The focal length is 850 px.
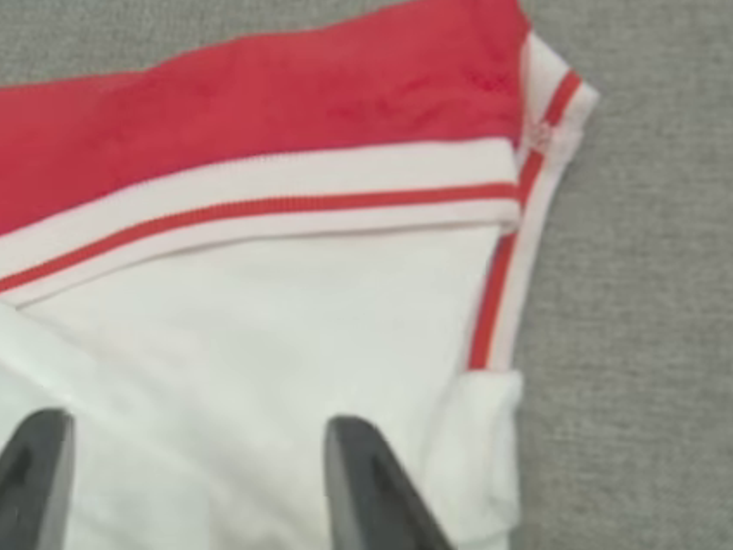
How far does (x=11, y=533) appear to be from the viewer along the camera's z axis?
0.079 metres

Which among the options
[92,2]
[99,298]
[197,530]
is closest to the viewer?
[197,530]

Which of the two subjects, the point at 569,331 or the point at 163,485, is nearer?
the point at 163,485

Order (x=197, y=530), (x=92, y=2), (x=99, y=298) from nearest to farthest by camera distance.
(x=197, y=530), (x=99, y=298), (x=92, y=2)

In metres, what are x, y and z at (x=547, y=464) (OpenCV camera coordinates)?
(0.032, 0.034, 0.157)

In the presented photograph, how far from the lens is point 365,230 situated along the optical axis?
168mm

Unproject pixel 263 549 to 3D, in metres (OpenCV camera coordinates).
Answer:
(-0.017, 0.046, 0.139)

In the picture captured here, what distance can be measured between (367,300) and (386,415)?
0.023 m

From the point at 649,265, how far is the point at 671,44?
0.172 ft

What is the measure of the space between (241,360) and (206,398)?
0.40 inches

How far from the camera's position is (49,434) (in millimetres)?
94

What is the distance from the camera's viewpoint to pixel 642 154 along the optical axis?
0.184 m

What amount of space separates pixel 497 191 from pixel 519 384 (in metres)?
0.036

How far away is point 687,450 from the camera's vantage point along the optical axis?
156 mm

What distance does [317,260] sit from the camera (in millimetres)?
167

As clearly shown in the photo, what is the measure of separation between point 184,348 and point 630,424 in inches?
3.22

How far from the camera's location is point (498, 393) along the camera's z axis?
152 millimetres

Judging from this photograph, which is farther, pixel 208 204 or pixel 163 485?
pixel 208 204

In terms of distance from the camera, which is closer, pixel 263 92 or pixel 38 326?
pixel 38 326

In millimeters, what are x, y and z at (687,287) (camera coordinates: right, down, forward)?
(58, 3, 170)

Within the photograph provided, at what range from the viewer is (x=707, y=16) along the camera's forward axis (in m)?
0.199

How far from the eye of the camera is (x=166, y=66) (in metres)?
0.182
